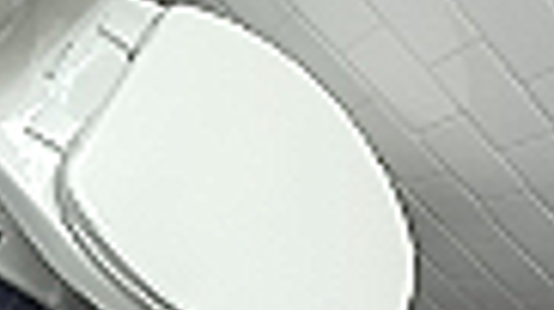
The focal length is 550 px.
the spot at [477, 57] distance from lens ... 0.65 metres
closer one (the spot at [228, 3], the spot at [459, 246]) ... the spot at [228, 3]
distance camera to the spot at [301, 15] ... 0.70 metres
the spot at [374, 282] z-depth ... 0.66 metres
